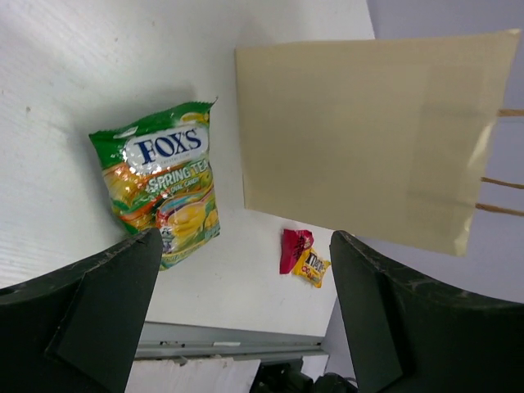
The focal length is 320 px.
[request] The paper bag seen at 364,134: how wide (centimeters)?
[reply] 26.5 centimeters
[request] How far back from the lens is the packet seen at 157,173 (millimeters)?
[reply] 283 millimeters
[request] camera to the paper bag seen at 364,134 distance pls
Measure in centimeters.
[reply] 31.3 centimeters
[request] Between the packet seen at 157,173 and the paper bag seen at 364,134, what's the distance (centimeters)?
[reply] 19.9 centimeters
